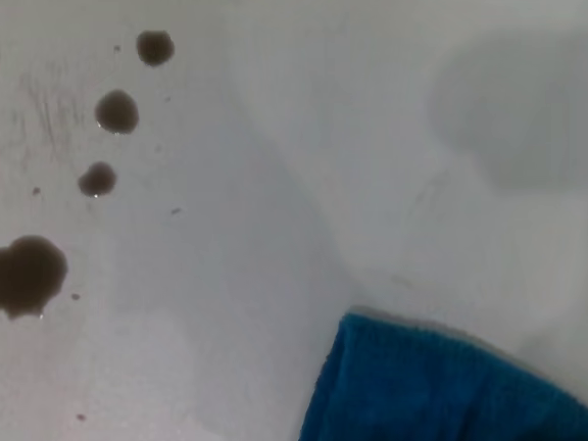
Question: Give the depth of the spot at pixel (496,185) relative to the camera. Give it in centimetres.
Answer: The camera is 21.2 cm from the spot at pixel (496,185).

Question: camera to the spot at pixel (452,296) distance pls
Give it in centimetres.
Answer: 20.8 cm from the camera.

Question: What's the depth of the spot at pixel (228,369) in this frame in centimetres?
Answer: It's roughly 20.4 cm from the lens.

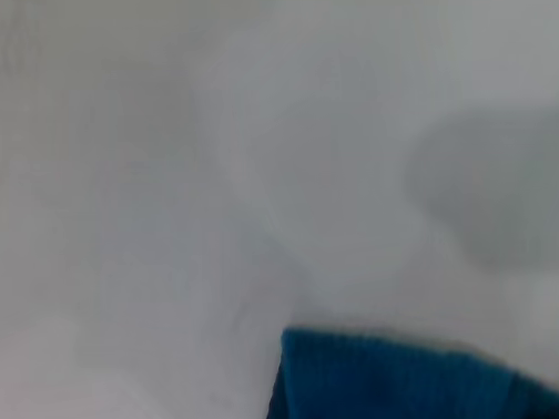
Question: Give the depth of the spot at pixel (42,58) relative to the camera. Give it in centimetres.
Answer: The camera is 22.1 cm from the spot at pixel (42,58).

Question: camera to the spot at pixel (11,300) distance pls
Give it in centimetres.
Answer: 20.5 cm from the camera.

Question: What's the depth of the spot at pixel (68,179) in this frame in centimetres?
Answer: It's roughly 21.4 cm from the lens.

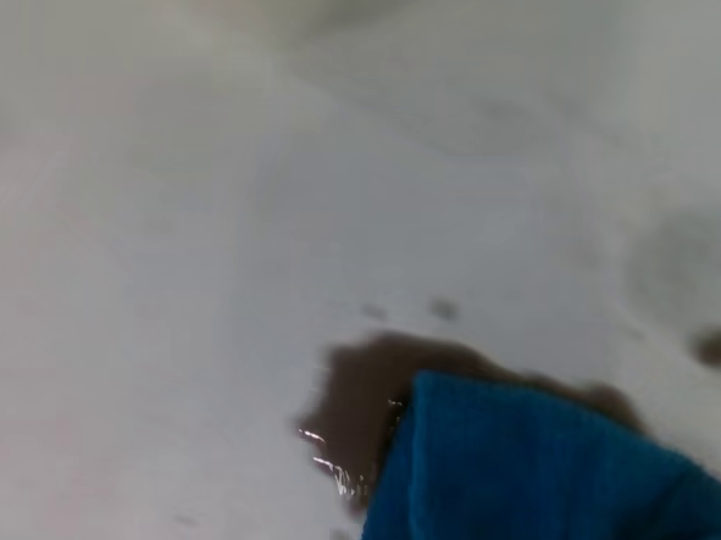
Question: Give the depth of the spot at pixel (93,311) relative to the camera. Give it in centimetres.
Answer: The camera is 20.4 cm from the spot at pixel (93,311).

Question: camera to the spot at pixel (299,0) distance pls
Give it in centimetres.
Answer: 21.5 cm from the camera.

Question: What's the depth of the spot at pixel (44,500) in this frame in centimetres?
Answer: It's roughly 19.6 cm from the lens.

